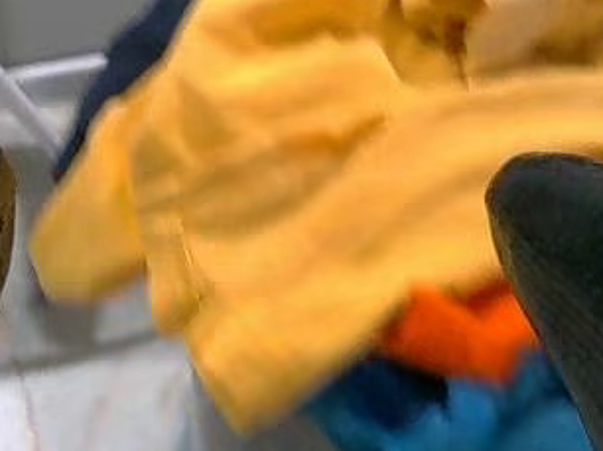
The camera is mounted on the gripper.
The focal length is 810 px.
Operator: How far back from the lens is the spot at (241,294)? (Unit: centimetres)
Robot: 27.9
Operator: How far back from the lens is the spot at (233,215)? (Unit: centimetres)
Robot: 29.8
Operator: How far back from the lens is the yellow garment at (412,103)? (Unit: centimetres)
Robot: 30.9
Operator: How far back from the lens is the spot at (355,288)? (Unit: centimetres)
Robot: 27.1
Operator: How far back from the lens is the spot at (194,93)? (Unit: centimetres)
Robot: 30.8
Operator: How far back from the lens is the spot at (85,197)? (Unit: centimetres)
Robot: 33.4
